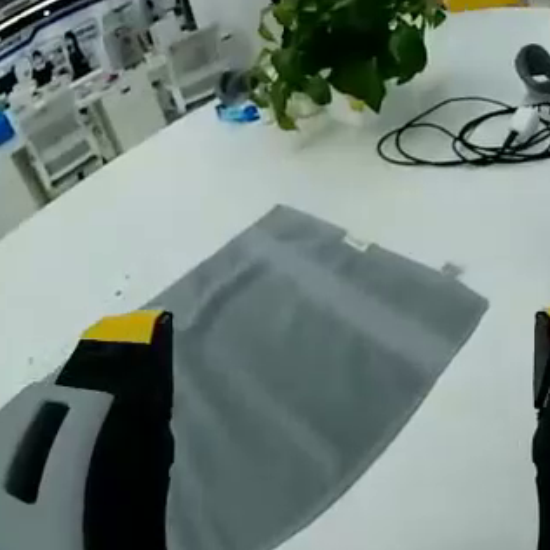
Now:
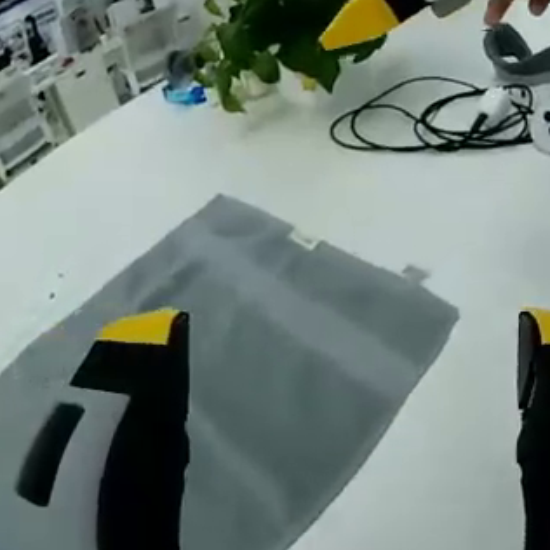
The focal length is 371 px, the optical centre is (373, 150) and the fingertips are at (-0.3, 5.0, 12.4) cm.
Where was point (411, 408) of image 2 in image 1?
[444, 382]
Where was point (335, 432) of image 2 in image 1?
[379, 402]
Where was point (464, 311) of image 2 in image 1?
[493, 301]
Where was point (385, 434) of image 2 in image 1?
[422, 404]
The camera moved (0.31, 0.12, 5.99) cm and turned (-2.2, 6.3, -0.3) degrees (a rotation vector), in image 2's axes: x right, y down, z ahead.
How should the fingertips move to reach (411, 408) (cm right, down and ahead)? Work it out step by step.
Same point in image 1: (444, 382)
Lens distortion: too large to triangulate
Depth by eye ≈ 21.8 cm
Right of the camera ≈ 2.7 cm
Down from the camera ≈ 18.4 cm
From the fingertips = (right, down, depth) - fingertips = (2.7, 18.4, 21.8) - (-0.3, 5.0, 12.4) = (3.0, 13.4, 9.4) cm
Between the fingers? no
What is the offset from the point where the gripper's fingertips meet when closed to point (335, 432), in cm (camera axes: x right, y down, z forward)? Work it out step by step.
Same point in image 1: (379, 402)
Lens distortion: too large to triangulate
Depth by eye ≈ 20.7 cm
Right of the camera ≈ -2.8 cm
Down from the camera ≈ 20.1 cm
From the fingertips = (right, down, depth) - fingertips = (-2.8, 20.1, 20.7) - (-0.3, 5.0, 12.4) = (-2.5, 15.1, 8.3) cm
Between the fingers? no
